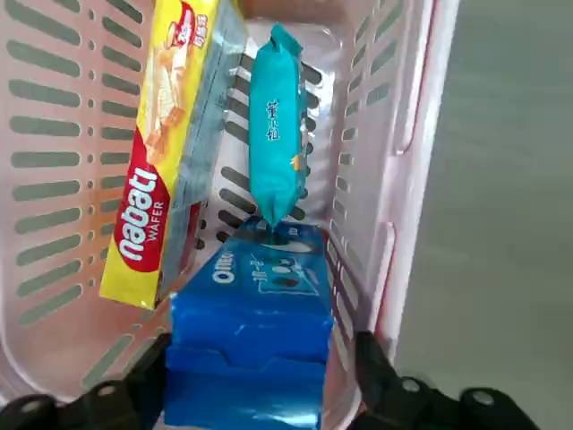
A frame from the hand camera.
If pixel rows were numbered from the bottom of the photo upward, which of the blue pouch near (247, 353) or the slim teal packet near (277, 103) would sit on a higher-numbered row?
A. the slim teal packet B. the blue pouch
Answer: A. the slim teal packet
Using a depth slice that isolates whichever of the blue pouch and the slim teal packet near (277, 103) is nearer, would the slice contain the slim teal packet near (277, 103)?
A. no B. yes
Answer: A. no
If a loop walks image rows from top to bottom, which of the slim teal packet near (277, 103) or the blue pouch does it hit first?
A. the blue pouch B. the slim teal packet
Answer: B. the slim teal packet
